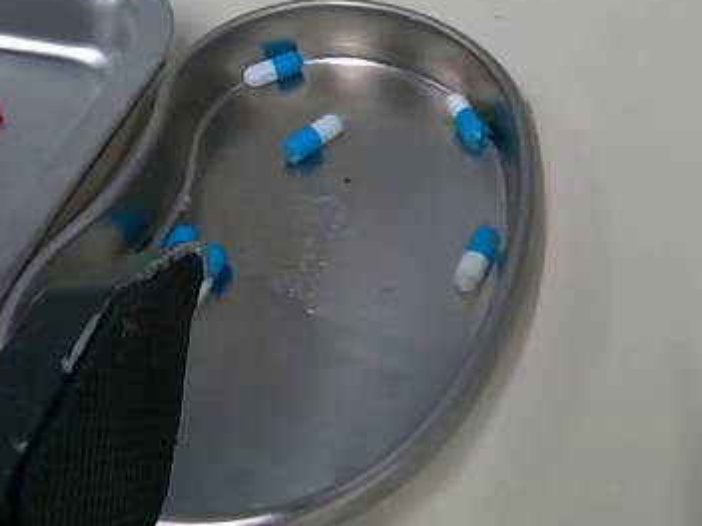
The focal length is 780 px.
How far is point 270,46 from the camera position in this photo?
10.14 inches

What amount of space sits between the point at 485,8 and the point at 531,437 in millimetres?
168

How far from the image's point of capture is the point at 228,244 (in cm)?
21.9

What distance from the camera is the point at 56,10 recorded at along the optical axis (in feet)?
0.905

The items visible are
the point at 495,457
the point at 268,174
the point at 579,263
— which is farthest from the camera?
the point at 268,174

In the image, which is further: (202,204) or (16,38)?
(16,38)

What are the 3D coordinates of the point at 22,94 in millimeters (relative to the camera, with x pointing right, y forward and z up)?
(-111, 268, 58)

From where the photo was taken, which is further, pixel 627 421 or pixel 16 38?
pixel 16 38

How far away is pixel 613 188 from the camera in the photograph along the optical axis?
0.729 ft

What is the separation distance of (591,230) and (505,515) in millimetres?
84

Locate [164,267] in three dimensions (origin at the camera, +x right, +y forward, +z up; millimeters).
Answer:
(-21, 92, 0)

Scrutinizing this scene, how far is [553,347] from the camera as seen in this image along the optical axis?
192 millimetres

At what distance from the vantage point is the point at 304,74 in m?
0.256

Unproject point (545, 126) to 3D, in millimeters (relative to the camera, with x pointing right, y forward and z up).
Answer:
(61, 240, 43)

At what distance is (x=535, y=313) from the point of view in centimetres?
19.9

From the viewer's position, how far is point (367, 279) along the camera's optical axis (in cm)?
21.1

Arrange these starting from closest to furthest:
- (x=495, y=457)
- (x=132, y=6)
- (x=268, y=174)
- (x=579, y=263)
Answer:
(x=495, y=457), (x=579, y=263), (x=268, y=174), (x=132, y=6)

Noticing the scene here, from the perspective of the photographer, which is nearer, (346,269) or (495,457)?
(495,457)

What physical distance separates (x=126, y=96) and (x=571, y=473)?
0.162 meters

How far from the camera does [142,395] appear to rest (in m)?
0.082

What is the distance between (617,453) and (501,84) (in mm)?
111

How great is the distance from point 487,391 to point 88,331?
0.129 m

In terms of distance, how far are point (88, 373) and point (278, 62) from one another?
0.654 ft
